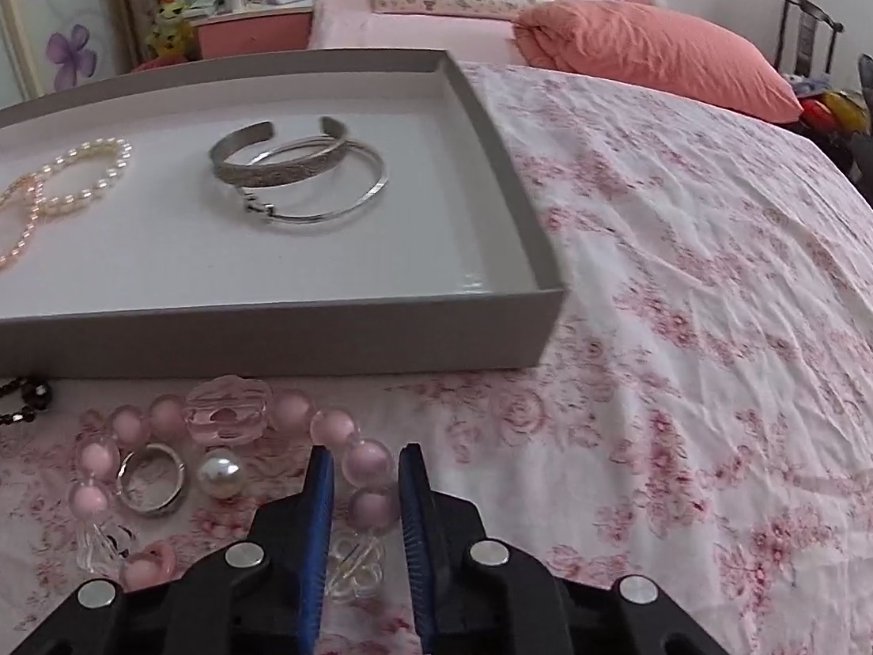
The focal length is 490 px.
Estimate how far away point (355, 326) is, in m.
0.126
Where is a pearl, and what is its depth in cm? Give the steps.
Location: (220, 473)
Endpoints: (203, 457), (239, 493)
Apparent size = sqrt((239 - 203)**2 + (493 - 457)**2) = 51 px
True size ~ 1.3 cm
Distance from the camera = focal length * true size / apparent size = 490 * 1.3 / 51 = 12.5 cm
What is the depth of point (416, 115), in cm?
25.2
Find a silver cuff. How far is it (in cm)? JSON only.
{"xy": [295, 169], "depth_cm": 19.1}
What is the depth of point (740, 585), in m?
0.097
